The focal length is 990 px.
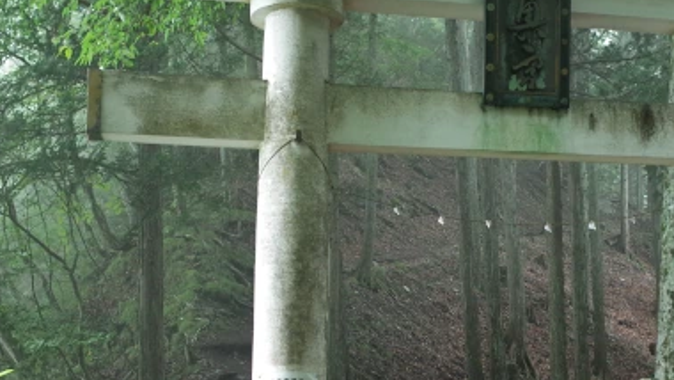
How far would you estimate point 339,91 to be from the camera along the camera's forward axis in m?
5.84

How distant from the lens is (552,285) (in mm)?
12427

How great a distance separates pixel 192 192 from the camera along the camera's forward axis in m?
13.5

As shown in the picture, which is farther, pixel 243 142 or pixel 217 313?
pixel 217 313

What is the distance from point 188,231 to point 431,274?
6387mm

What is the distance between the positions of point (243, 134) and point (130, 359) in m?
10.3

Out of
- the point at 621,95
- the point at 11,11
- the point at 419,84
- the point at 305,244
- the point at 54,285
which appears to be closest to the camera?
the point at 305,244

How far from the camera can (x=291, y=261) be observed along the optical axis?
5.36m

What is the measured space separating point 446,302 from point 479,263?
7.63 feet

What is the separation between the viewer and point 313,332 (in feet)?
17.4

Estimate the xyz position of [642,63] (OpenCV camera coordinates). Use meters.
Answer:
(4.73, -1.97, 14.96)

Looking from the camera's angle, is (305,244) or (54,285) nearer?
(305,244)

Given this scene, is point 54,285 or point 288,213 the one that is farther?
point 54,285

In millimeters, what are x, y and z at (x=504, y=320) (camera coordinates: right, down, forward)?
(2990, 2327, 17333)

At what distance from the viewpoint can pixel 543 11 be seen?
6139mm

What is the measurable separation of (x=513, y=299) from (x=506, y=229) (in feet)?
3.92

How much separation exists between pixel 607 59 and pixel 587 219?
936 centimetres

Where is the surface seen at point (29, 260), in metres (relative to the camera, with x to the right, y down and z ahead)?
(-4.05, 0.95, 13.66)

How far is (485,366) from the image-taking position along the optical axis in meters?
16.7

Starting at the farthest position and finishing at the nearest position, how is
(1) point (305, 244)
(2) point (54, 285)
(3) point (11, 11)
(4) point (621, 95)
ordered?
(2) point (54, 285), (4) point (621, 95), (3) point (11, 11), (1) point (305, 244)

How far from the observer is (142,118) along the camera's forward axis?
5662 millimetres

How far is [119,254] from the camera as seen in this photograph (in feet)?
53.8

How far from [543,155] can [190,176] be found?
7.65 m
